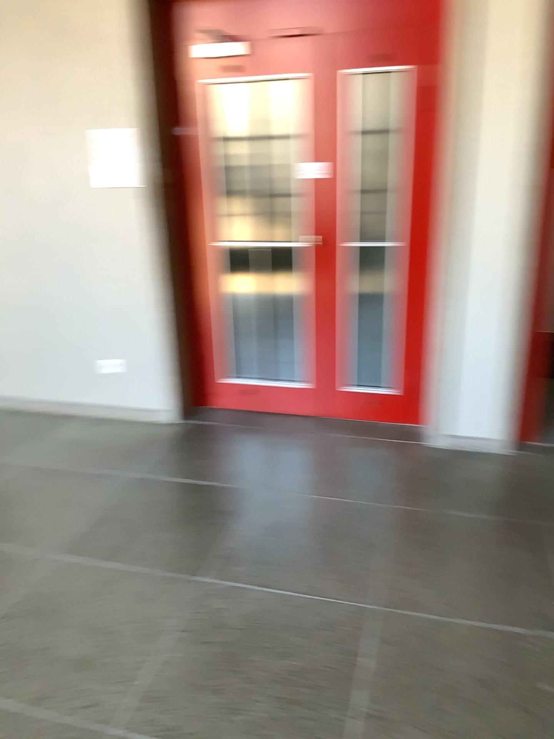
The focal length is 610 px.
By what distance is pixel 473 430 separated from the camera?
3527mm

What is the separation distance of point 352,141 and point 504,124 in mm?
762

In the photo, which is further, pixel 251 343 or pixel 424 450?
pixel 251 343

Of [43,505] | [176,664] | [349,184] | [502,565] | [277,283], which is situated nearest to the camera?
[176,664]

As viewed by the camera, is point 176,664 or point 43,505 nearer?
point 176,664

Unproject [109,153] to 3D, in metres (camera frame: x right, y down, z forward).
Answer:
(-0.91, -1.14, 3.35)

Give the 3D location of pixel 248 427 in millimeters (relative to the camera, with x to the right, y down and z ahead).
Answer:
(-167, 398, 3713)

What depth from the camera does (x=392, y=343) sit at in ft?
11.5

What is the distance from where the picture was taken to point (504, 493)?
9.45 ft

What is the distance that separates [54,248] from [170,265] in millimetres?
679

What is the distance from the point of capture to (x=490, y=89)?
2.93m

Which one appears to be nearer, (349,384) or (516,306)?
(516,306)

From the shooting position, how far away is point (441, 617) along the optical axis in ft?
7.03

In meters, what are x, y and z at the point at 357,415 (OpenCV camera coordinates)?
(0.50, 0.33, 3.74)

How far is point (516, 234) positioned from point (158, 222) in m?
2.00

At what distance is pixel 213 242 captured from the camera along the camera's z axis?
357cm

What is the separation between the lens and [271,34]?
3.18 meters

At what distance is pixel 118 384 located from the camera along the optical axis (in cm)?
388

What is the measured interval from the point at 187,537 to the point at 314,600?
0.67m

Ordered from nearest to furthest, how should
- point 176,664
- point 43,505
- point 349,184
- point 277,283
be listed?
point 176,664
point 43,505
point 349,184
point 277,283

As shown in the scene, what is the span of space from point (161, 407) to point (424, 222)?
77.5 inches

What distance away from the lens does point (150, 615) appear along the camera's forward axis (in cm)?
220

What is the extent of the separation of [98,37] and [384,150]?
5.40 ft
